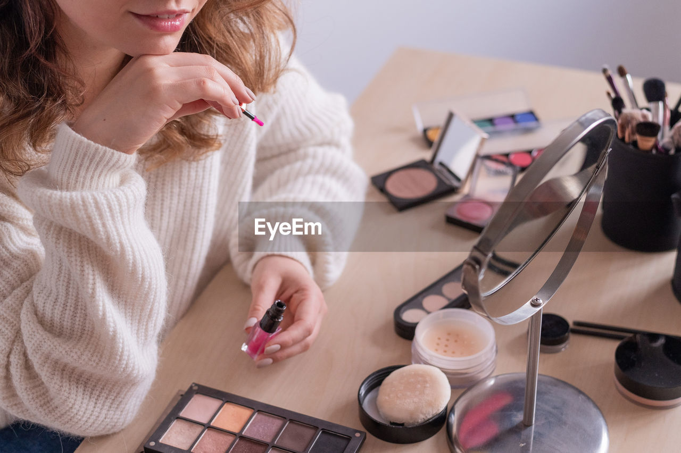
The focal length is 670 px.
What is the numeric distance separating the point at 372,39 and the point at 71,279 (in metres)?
1.64

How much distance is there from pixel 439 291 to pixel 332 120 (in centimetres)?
32

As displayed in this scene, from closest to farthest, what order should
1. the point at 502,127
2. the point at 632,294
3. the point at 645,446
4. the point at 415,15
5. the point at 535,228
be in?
the point at 535,228 < the point at 645,446 < the point at 632,294 < the point at 502,127 < the point at 415,15

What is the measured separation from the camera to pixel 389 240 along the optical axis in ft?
2.77

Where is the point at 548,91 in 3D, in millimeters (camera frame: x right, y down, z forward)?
(343, -223, 1097)

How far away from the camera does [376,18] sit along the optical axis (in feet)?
6.82

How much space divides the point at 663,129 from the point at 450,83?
46 centimetres

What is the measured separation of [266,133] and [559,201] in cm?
53

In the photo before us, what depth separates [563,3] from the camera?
2016 millimetres

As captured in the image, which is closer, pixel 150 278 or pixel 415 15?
pixel 150 278

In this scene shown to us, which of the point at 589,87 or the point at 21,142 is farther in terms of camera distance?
the point at 589,87

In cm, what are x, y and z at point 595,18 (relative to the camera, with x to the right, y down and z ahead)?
(76, -62, 199)

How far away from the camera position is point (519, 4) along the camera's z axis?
2051mm

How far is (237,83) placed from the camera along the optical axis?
25.0 inches

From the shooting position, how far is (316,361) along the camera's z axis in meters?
0.69

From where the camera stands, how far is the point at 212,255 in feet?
3.04

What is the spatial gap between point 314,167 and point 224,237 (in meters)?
0.16

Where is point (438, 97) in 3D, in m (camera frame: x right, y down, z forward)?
(0.16, -0.21, 1.11)

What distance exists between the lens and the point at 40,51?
0.63 m

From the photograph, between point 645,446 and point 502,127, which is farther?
point 502,127

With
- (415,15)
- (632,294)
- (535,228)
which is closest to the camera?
(535,228)

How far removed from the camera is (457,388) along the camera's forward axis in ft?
2.12

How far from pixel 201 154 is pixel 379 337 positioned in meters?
0.30
